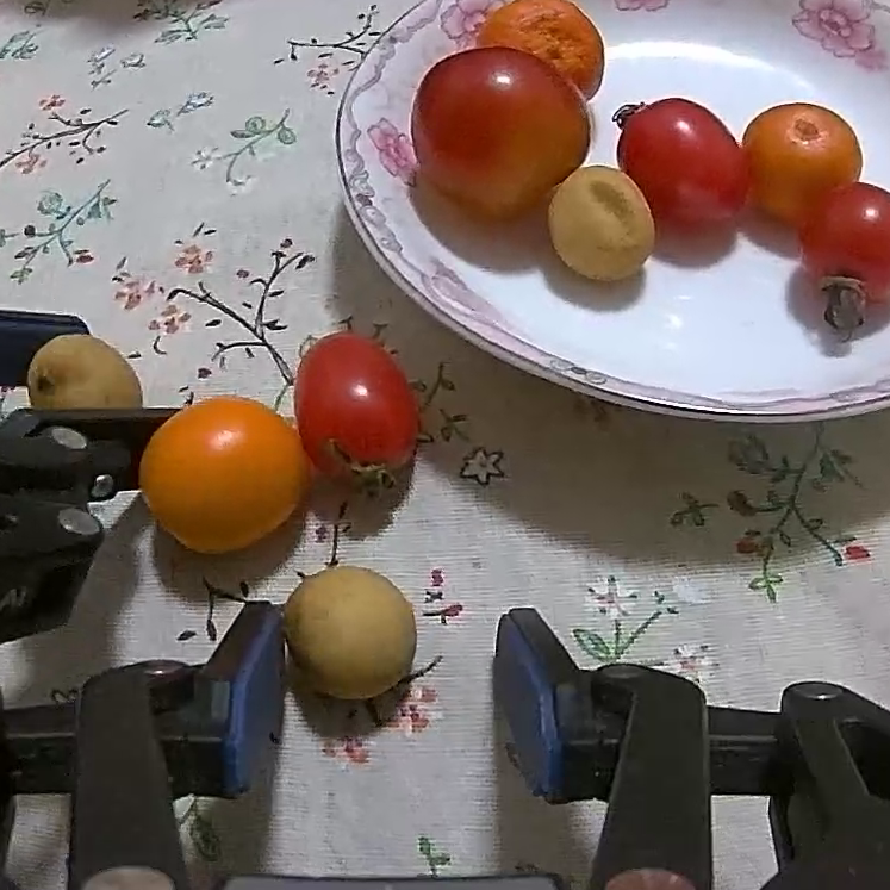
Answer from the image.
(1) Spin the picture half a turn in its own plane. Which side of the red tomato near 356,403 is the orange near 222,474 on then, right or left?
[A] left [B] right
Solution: [B] right
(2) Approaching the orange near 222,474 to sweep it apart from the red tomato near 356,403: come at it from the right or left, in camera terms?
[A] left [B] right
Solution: [B] right
